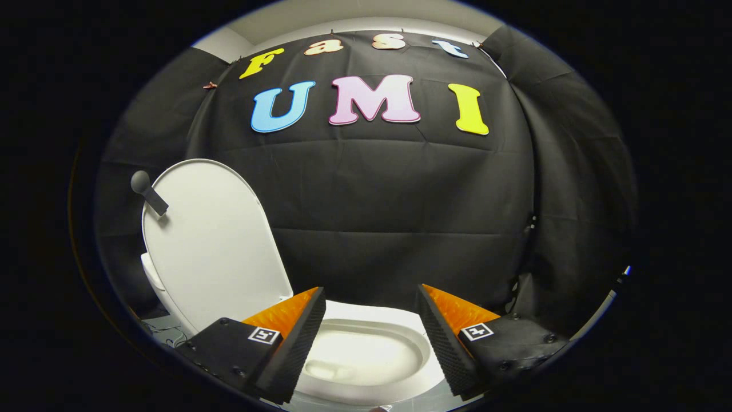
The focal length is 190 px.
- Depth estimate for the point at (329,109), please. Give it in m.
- 0.648 m or so.
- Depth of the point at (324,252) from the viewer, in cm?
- 68.6 cm, roughly.
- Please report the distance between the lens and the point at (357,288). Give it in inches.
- Roughly 27.3 in.
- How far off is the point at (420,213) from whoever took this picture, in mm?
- It's 665 mm away.
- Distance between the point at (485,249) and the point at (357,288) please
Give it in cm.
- Around 55.7 cm, point to point.
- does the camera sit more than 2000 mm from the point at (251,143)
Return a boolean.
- False
